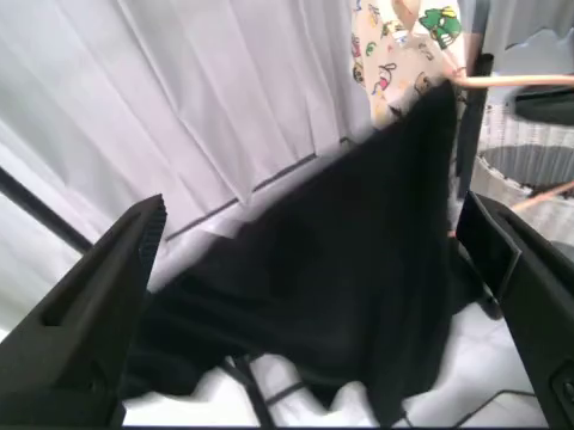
The spot at x=219, y=47 or the spot at x=301, y=80, which one's closer?
the spot at x=219, y=47
Which is nearest the camera out of the spot at x=25, y=226 and the spot at x=274, y=142?
the spot at x=25, y=226
Straight-line distance, the spot at x=301, y=80 to the spot at x=25, y=226? [meters]
~1.07 metres
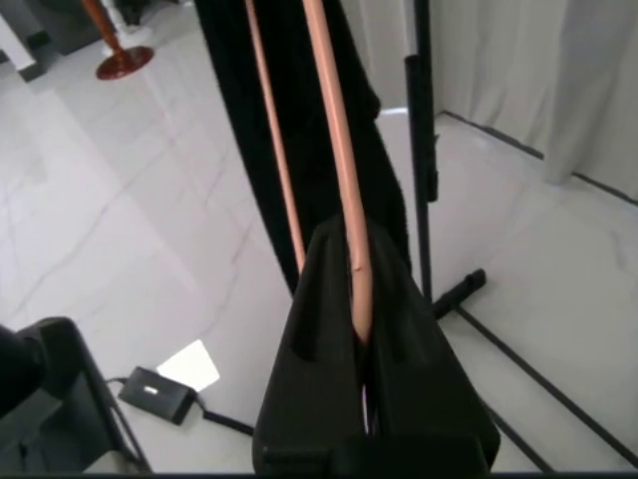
Which is nearest the camera out of the spot at x=457, y=213 and the spot at x=212, y=217?
the spot at x=457, y=213
Straight-line distance, the spot at x=212, y=217 to the spot at x=136, y=385? [meters]
~0.69 metres
